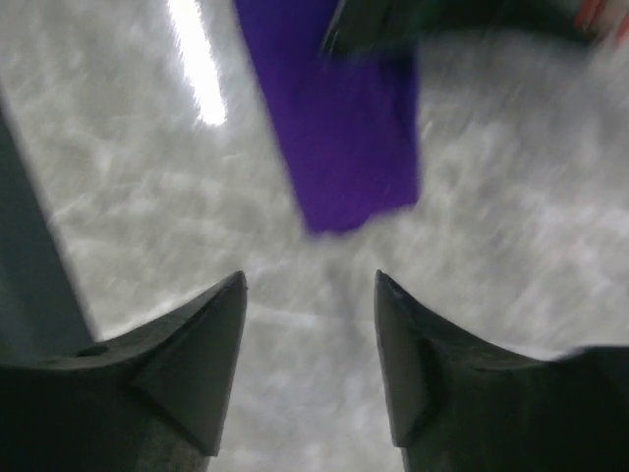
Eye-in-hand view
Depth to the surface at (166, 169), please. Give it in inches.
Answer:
9.8 in.
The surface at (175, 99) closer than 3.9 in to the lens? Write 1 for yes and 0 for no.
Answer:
0
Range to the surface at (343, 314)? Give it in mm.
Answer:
272 mm.
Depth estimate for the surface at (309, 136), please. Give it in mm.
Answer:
241 mm.
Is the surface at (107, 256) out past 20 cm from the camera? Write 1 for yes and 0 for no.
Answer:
1
